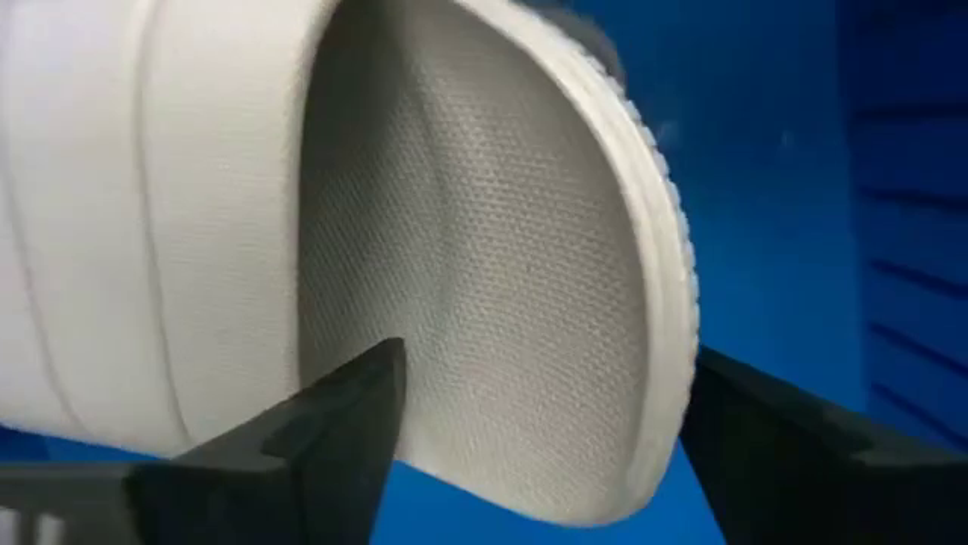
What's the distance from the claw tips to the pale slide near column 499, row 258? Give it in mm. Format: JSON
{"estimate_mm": 27}
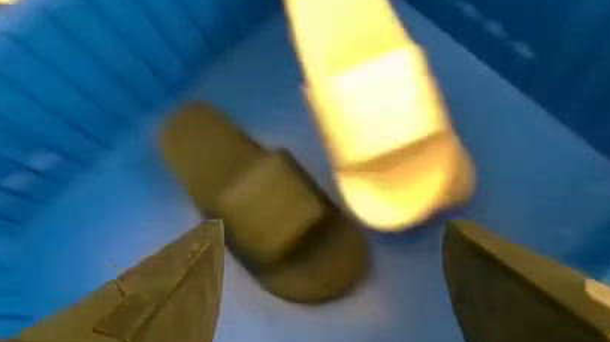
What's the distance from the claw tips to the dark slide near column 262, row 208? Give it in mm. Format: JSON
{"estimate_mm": 349}
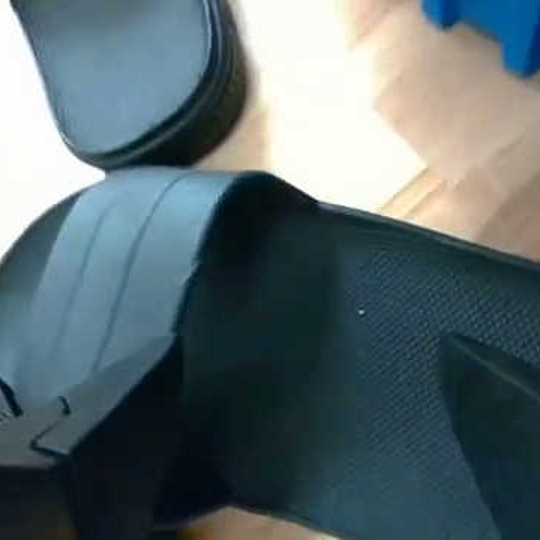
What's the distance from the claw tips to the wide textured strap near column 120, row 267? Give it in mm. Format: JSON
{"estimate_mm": 58}
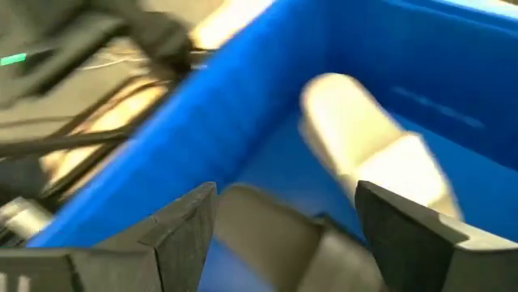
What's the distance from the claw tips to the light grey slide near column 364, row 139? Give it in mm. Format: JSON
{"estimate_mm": 217}
